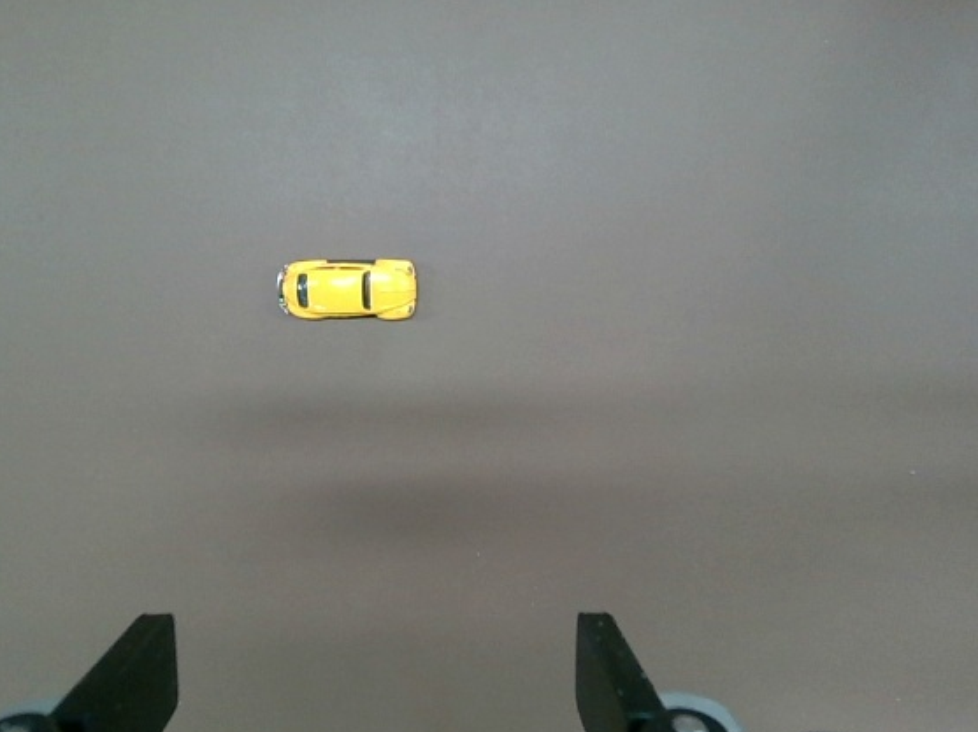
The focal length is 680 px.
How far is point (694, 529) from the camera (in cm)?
59.0
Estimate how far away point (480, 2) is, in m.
0.505
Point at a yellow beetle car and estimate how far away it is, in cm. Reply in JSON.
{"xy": [320, 290], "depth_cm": 52.1}
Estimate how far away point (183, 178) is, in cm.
53.1
